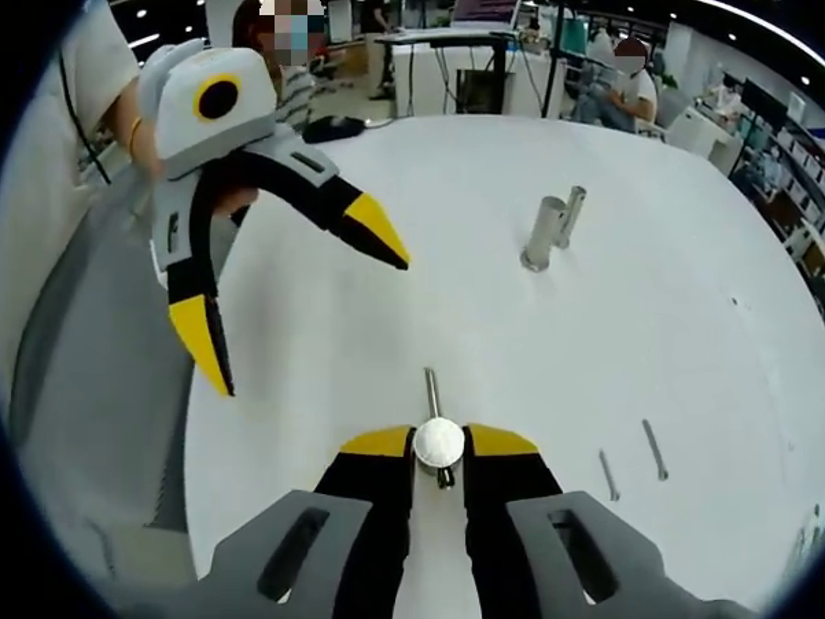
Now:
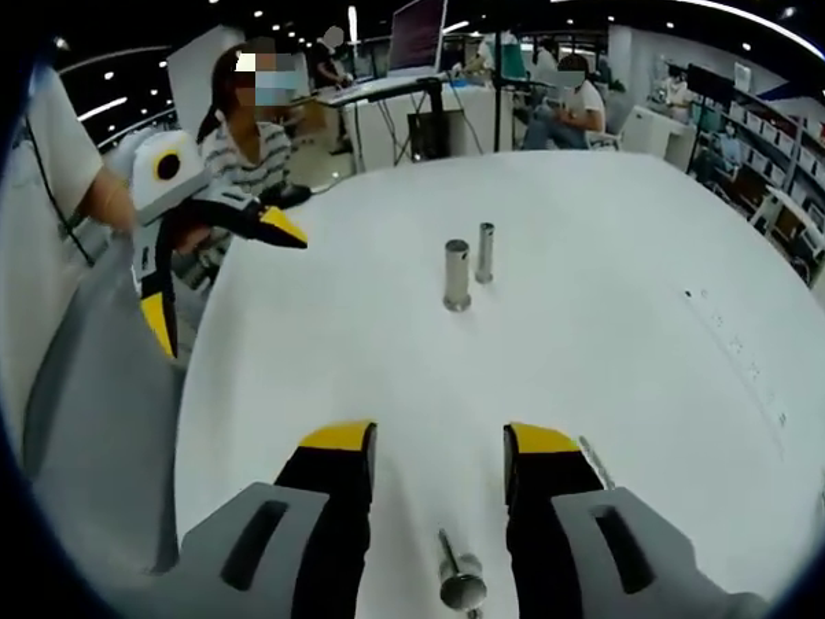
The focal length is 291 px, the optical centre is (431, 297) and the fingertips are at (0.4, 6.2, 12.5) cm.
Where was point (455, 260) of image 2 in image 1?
[551, 217]
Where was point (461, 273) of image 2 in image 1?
[550, 232]
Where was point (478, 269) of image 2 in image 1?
[558, 232]
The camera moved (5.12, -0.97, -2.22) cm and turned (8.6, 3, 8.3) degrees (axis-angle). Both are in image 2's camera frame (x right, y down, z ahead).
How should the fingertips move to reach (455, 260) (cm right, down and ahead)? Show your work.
In image 1: (551, 217)
Lens distortion: too large to triangulate
Estimated depth ≈ 22.9 cm
Right of the camera = (x - centre x) × depth / focal length = (455 - 431) × 22.9 / 291 = 1.9 cm
Down from the camera = (y - centre y) × depth / focal length = (260 - 297) × 22.9 / 291 = -2.9 cm
Offset = (right, down, depth) - fingertips = (1.9, -2.9, 22.9) - (0.4, 6.2, 12.5) = (1.5, -9.1, 10.4) cm
Between the fingers? no
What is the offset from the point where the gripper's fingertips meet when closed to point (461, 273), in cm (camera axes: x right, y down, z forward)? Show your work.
In image 1: (550, 232)
Lens distortion: too large to triangulate
Estimated depth ≈ 23.9 cm
Right of the camera = (x - centre x) × depth / focal length = (461 - 431) × 23.9 / 291 = 2.5 cm
Down from the camera = (y - centre y) × depth / focal length = (273 - 297) × 23.9 / 291 = -2.0 cm
Offset = (right, down, depth) - fingertips = (2.5, -2.0, 23.9) - (0.4, 6.2, 12.5) = (2.1, -8.2, 11.4) cm
Between the fingers? no
